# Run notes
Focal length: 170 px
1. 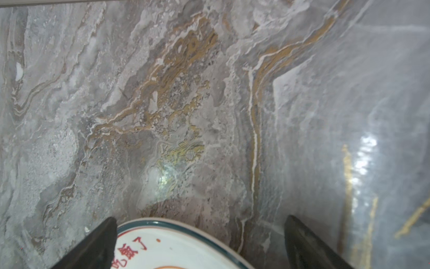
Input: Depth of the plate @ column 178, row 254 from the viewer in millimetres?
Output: Looks like 115 mm.
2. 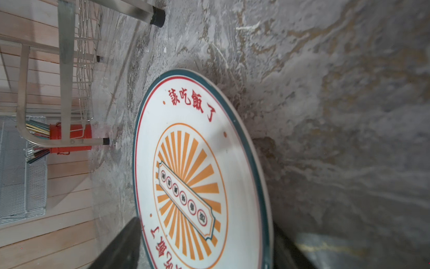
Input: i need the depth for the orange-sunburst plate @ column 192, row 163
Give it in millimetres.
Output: The camera is 134 mm from the orange-sunburst plate @ column 192, row 163.
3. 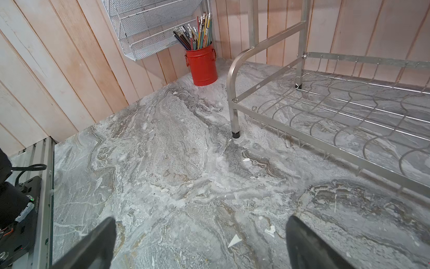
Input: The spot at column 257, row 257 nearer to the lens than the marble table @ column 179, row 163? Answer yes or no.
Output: Yes
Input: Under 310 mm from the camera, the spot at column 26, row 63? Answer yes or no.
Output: No
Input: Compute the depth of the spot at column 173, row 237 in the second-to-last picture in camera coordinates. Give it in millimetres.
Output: Close to 152 mm.
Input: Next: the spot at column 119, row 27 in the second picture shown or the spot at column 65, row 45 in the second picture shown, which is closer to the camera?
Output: The spot at column 65, row 45 in the second picture shown is nearer the lens.
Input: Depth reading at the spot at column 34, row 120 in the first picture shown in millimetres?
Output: Estimated at 182 mm.
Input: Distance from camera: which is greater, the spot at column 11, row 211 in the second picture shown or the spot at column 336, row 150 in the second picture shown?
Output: the spot at column 11, row 211 in the second picture shown
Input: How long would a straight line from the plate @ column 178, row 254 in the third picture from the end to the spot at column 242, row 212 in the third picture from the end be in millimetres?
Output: Close to 49 mm.
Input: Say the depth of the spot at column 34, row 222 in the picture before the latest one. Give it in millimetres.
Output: Somewhere near 581 mm.
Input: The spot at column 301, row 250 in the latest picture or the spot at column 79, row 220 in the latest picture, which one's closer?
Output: Pretty sure it's the spot at column 301, row 250 in the latest picture.
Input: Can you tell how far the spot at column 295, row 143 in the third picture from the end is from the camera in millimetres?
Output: Approximately 98 mm.
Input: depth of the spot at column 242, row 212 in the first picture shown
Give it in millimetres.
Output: Roughly 110 mm from the viewpoint.
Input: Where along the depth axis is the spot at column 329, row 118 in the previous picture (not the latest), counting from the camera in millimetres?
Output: That's 76 mm.
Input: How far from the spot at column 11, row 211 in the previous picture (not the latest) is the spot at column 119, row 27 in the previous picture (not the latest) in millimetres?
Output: ~630 mm
